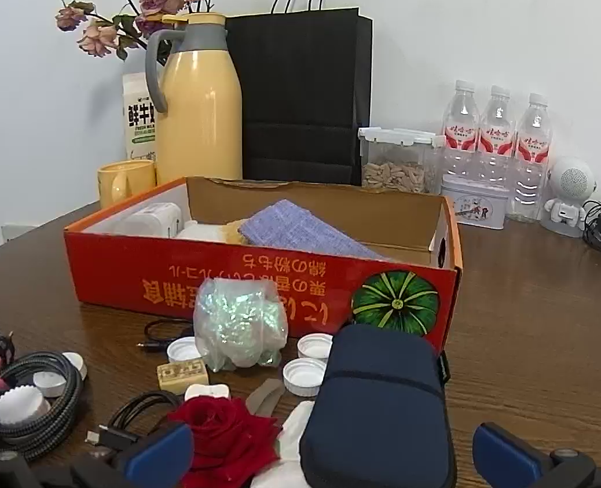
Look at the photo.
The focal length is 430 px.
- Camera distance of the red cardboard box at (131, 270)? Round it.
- 0.33 m
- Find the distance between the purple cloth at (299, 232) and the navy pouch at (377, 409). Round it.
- 0.21 m
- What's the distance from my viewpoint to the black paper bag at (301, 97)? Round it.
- 0.68 m
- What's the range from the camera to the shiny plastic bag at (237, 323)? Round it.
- 0.25 m
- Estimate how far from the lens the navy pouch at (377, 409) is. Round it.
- 0.20 m
